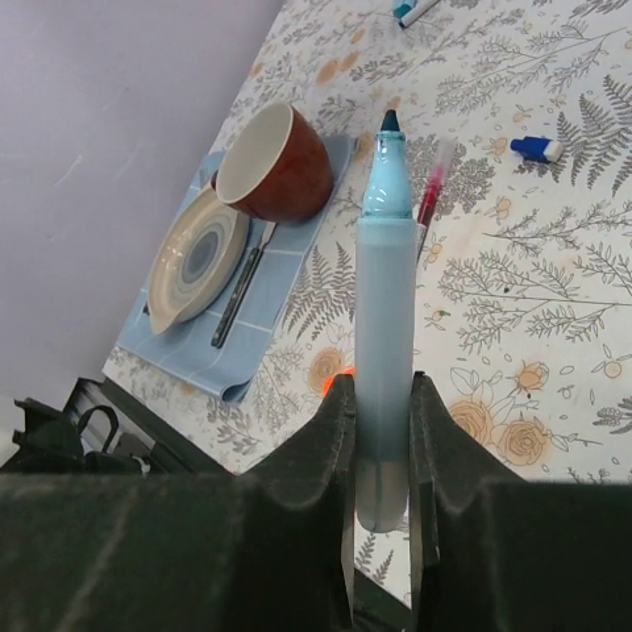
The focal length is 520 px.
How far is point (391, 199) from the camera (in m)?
0.116
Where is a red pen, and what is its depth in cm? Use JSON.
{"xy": [445, 152], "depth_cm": 42.3}
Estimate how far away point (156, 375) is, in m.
0.622
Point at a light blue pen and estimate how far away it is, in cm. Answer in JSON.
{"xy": [386, 227], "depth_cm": 11.6}
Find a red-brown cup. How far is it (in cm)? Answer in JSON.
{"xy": [275, 174], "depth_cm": 45.6}
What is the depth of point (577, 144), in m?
0.352
